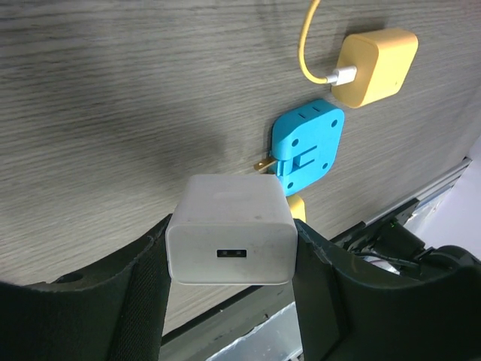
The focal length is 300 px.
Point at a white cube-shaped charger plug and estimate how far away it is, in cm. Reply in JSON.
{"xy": [231, 239], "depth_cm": 11.0}
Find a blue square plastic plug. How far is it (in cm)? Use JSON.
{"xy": [308, 145], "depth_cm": 20.2}
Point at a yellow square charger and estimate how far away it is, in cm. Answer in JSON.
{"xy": [376, 66], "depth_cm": 17.3}
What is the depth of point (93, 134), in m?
0.128
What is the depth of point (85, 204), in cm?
14.7
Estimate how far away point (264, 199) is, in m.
0.126
